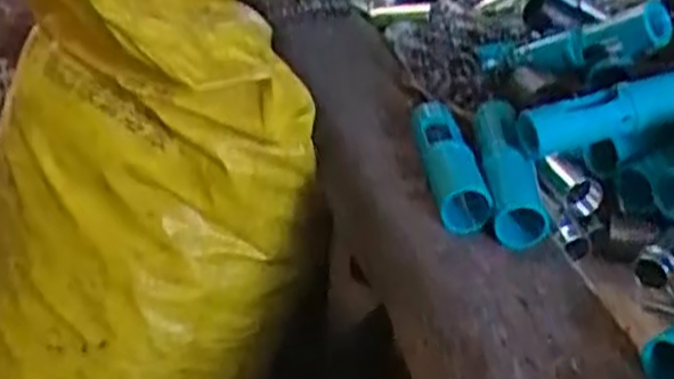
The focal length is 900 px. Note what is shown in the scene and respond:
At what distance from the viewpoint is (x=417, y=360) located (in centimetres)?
49.4

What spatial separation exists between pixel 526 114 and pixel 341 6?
1.007 ft

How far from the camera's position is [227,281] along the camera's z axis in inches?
26.73

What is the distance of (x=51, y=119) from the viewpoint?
26.89 inches

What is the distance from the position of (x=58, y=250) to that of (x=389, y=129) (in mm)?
286

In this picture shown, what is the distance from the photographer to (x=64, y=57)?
27.41 inches

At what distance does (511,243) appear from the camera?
0.505m

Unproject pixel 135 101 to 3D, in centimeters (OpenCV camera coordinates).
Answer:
(-14.8, -6.5, 65.5)

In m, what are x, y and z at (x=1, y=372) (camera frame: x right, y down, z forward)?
(-0.284, 0.155, 0.755)

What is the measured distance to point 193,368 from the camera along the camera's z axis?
69.1cm

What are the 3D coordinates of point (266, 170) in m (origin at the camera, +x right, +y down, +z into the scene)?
(-0.050, -0.013, 0.635)

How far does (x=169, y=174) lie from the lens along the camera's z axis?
2.100 feet

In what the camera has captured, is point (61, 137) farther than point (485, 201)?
Yes

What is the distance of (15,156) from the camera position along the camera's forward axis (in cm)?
72.8

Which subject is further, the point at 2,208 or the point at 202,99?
the point at 2,208

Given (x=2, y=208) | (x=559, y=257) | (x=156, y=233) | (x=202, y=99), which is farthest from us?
(x=2, y=208)

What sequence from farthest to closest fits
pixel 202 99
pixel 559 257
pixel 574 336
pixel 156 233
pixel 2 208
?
pixel 2 208, pixel 156 233, pixel 202 99, pixel 559 257, pixel 574 336

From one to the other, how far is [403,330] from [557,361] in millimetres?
106

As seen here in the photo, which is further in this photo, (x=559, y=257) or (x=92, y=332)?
(x=92, y=332)

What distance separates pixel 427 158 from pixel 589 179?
99 millimetres

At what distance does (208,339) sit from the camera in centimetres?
68.6

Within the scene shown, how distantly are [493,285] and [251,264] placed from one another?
0.238m

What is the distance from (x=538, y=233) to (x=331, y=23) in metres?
0.350
